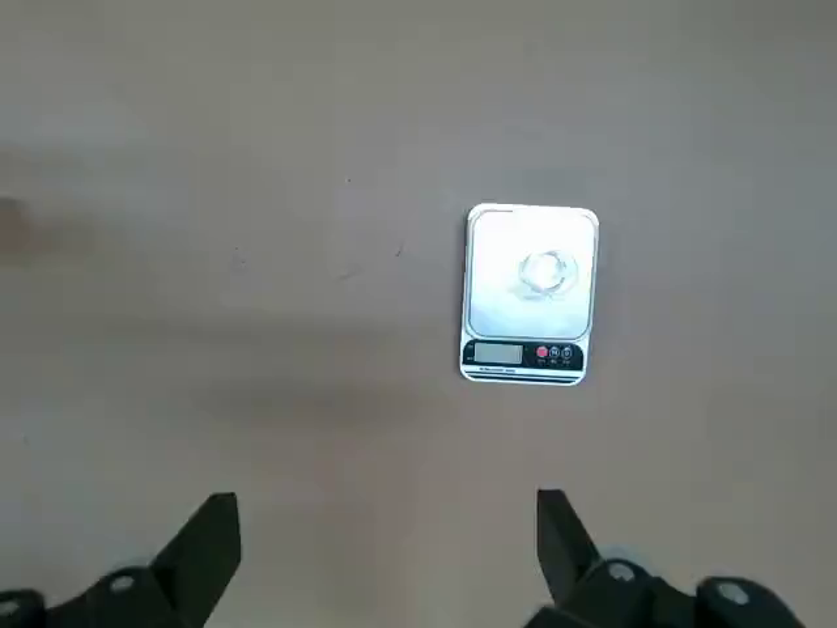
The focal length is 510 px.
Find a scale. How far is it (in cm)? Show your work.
Pixel: (530, 254)
Edge pixels: (524, 382), (533, 205)
Span in the image = √((533 − 524)² + (382 − 205)²) = 177 px
True span ≈ 20.1 cm
Depth = focal length × true span / span in the image = 510 × 20.1 / 177 = 57.9 cm
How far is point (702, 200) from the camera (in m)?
0.580
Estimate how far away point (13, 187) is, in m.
0.593
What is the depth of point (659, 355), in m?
0.602
